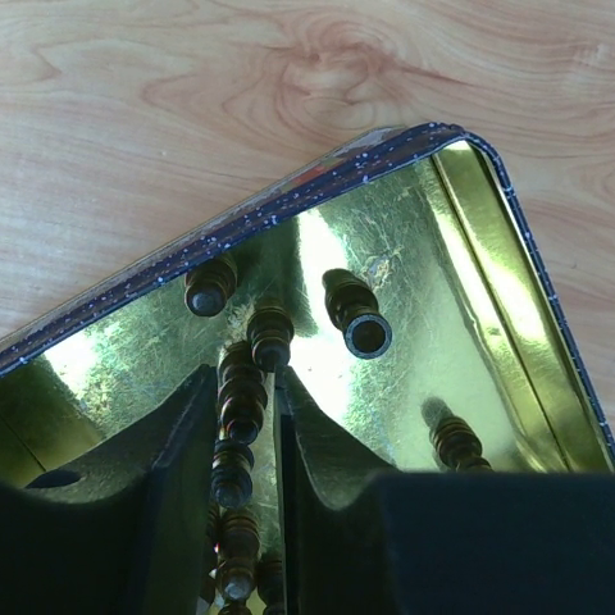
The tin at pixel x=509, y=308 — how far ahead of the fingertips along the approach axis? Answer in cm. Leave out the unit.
3.5
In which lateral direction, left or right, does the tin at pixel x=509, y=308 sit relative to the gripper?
right
